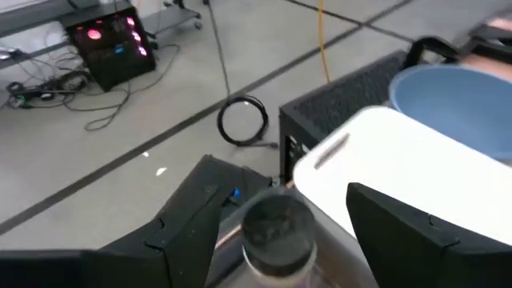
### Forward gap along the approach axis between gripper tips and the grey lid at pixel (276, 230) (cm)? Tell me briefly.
Around 2.5 centimeters forward.

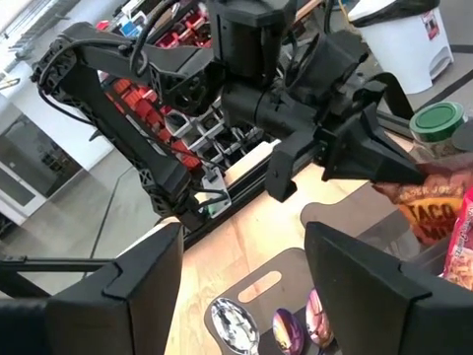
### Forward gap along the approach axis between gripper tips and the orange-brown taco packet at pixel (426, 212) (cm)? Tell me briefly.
Around 15.5 centimeters forward.

